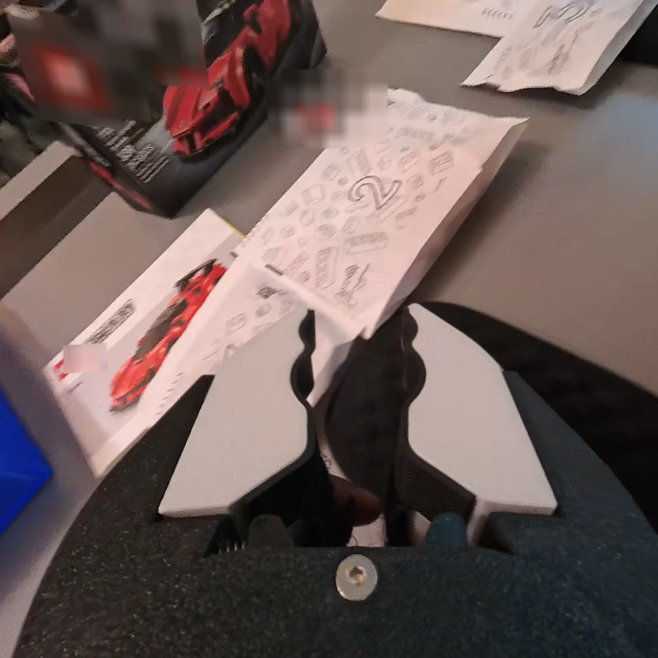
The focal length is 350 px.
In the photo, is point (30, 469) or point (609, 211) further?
point (30, 469)

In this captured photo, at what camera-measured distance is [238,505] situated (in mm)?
64

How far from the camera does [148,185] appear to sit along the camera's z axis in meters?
0.33

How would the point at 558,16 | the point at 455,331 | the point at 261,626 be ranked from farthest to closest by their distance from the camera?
the point at 558,16
the point at 455,331
the point at 261,626

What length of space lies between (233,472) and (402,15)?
509mm

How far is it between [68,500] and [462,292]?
30.6 cm

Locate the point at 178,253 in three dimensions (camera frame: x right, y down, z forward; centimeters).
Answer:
(-13.1, -6.6, 32.5)

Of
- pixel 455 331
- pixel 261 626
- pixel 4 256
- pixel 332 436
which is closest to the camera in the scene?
pixel 261 626

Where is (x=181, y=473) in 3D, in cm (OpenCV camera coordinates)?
(-2.8, 2.9, 7.1)

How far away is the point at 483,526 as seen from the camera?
60mm

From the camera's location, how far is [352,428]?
197 millimetres

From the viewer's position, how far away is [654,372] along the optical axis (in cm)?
17.3

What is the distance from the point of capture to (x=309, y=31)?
0.38 meters

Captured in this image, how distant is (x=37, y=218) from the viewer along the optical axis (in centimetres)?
44.3

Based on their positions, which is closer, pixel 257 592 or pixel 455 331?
pixel 257 592

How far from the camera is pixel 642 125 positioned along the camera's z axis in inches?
9.35

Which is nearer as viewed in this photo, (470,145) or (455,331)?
(455,331)

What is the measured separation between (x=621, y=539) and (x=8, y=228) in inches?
23.67

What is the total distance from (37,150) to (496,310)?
270.5 cm

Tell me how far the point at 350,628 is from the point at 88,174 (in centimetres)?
54.7

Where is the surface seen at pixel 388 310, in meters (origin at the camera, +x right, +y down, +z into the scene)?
(0.040, -0.012, 0.225)

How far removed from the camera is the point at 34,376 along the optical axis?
324 mm

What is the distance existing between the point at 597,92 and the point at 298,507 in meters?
0.37
